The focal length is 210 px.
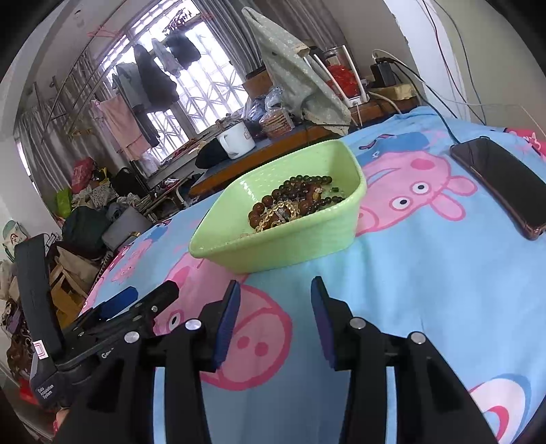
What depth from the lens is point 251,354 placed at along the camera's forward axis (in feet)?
0.430

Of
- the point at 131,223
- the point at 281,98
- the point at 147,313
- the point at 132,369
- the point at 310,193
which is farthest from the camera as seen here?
the point at 131,223

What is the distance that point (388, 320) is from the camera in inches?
4.12

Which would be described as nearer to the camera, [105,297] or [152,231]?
[105,297]

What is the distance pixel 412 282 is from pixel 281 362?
100 millimetres

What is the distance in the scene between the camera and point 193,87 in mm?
1649

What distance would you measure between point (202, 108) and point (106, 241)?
5.195 feet

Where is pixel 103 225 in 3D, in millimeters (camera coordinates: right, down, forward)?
(-1509, -55, 1371)

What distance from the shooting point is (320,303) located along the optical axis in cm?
9.8

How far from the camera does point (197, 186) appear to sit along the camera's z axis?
1.856 feet

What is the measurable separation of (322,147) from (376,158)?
8.3 centimetres

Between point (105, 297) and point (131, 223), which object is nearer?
point (105, 297)

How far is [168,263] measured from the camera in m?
0.323

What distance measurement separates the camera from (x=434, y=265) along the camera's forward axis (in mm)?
111

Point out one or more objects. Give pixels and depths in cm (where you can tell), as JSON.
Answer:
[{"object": "bracelets", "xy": [290, 202]}, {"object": "basket", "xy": [273, 249], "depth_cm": 15.8}, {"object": "dark phone", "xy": [502, 184]}]

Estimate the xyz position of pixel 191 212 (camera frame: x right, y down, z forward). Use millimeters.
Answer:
(-211, -49, 493)

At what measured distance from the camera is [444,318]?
0.083 metres

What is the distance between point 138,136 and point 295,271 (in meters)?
1.988
